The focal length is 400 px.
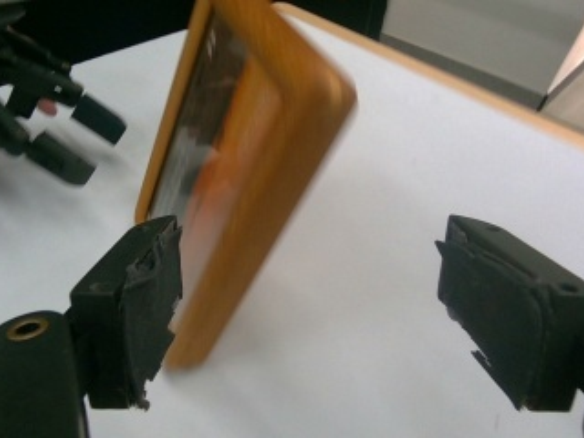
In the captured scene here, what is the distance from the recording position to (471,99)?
0.420 meters

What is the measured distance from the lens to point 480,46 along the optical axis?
163.2 cm

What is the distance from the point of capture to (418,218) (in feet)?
0.992

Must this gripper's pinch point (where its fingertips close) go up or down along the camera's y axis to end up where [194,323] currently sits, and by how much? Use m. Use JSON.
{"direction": "down", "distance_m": 0.044}

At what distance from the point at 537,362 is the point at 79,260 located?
268mm

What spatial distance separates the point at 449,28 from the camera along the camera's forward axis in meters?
1.676

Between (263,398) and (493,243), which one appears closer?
(493,243)

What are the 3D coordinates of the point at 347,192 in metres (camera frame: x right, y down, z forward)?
(0.044, -0.021, 0.318)

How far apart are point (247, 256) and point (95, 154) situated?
239 mm

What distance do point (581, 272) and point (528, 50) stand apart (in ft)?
5.233

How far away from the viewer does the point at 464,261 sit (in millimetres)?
90

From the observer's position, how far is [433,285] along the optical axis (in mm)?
263

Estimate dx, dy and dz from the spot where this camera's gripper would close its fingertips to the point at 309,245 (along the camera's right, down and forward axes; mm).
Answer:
(8, 12, 168)

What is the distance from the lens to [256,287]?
25.6 cm

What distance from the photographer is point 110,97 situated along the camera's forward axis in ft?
1.281

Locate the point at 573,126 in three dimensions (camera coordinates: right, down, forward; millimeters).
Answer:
(1082, -355, 1555)

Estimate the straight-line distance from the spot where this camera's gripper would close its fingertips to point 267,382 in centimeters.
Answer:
13.4

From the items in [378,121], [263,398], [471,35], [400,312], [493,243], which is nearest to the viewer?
[493,243]

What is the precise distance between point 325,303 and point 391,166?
5.82 inches

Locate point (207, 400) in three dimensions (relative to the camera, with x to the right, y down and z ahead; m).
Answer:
(-0.045, 0.096, 0.208)

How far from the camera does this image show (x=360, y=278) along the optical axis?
0.865 ft

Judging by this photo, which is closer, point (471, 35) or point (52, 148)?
point (52, 148)

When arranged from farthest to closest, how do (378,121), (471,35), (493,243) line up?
(471,35) > (378,121) > (493,243)

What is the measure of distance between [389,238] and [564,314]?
0.726ft

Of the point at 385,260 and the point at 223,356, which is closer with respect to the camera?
the point at 223,356

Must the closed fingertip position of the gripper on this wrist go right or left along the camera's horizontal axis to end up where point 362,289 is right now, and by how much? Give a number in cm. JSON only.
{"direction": "right", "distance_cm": 4.1}

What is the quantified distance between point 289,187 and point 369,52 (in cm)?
40.1
